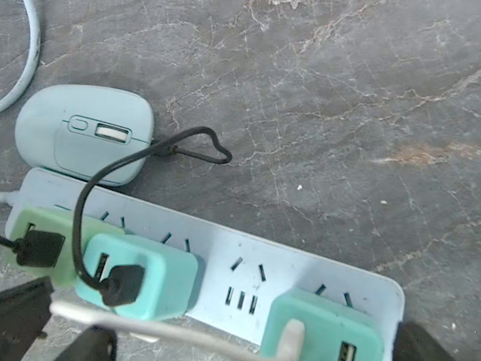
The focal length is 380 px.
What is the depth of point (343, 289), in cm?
17.4
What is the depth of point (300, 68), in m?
0.242
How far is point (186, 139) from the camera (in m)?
0.248
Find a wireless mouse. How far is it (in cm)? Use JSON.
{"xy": [80, 124], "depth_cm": 23.2}
